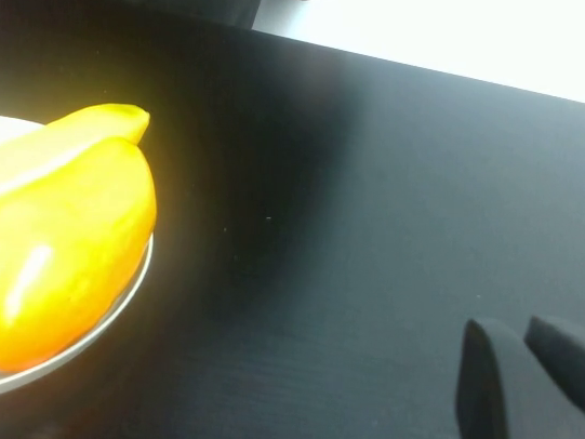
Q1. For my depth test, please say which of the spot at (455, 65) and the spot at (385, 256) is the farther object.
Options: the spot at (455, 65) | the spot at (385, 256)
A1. the spot at (455, 65)

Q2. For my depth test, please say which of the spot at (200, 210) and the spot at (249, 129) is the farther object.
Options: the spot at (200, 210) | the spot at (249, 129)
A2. the spot at (249, 129)

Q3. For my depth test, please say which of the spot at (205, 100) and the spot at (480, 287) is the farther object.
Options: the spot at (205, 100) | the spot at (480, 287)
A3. the spot at (205, 100)

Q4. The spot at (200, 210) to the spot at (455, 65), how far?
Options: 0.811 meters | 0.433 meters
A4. 0.433 meters

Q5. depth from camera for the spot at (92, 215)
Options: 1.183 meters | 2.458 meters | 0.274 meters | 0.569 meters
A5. 0.274 meters

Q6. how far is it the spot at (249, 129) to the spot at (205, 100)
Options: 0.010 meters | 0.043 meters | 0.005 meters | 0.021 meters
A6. 0.043 meters

